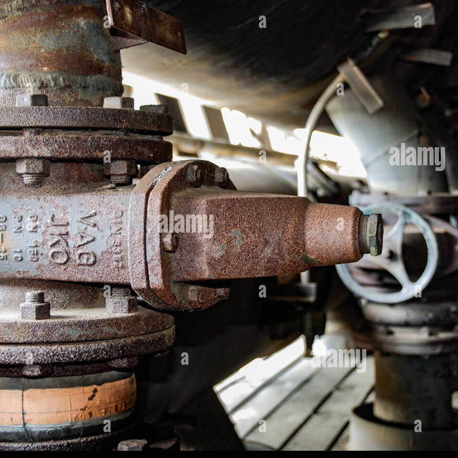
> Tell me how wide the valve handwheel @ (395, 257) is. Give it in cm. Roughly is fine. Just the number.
20
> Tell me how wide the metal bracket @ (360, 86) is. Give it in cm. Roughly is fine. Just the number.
4
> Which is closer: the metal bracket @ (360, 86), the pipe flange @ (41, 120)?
pipe flange
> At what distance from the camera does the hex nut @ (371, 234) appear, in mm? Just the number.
1197
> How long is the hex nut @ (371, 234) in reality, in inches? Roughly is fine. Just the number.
2
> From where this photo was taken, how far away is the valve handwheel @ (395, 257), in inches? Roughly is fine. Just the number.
84
